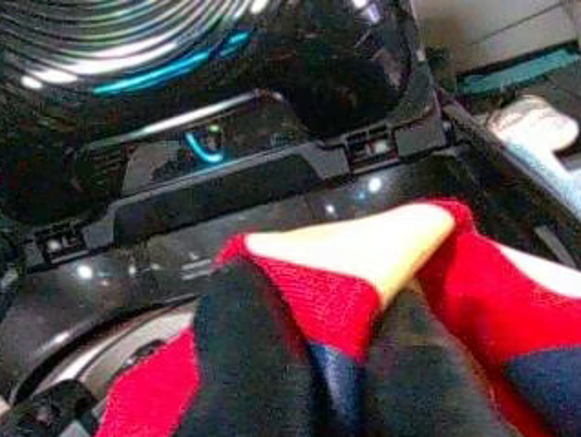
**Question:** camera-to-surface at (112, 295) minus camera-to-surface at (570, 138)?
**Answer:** About -16.8 inches.

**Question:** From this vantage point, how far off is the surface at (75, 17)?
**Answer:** Roughly 24.9 inches from the viewpoint.

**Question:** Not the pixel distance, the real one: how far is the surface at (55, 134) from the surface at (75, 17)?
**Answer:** 4.0 inches

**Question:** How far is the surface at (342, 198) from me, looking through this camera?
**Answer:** That's 23.8 inches.

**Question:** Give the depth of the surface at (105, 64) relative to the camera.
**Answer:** Somewhere near 25.0 inches.

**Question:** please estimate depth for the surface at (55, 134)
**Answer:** 25.9 inches or so.

